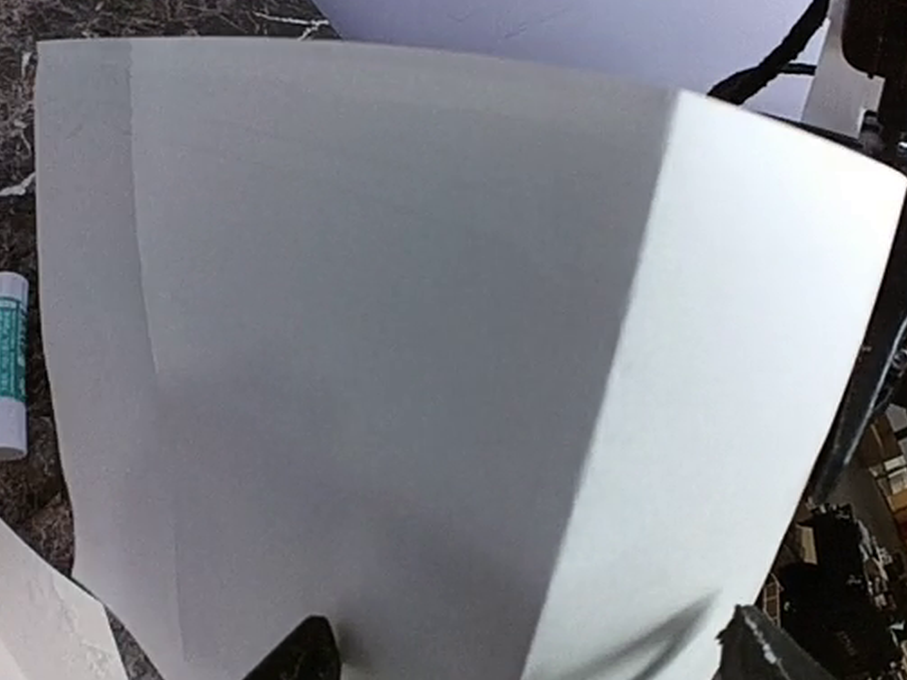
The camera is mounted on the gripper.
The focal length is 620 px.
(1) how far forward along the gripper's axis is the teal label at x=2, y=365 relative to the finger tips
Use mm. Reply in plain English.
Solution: The remaining forward travel before the fingers are even with the teal label at x=2, y=365 is 122 mm.
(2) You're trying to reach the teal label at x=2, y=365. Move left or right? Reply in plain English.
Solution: In this image, the teal label at x=2, y=365 sits on the gripper's left.
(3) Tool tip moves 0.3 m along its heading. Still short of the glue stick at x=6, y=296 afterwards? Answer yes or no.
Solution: no
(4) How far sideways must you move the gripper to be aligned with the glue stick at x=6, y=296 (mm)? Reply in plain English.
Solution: Measured left/right from the fingertips, the glue stick at x=6, y=296 sits 248 mm left.
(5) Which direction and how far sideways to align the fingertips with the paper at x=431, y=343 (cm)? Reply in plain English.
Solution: To line the gripper up with the paper at x=431, y=343, it needs to move 1.2 cm left.
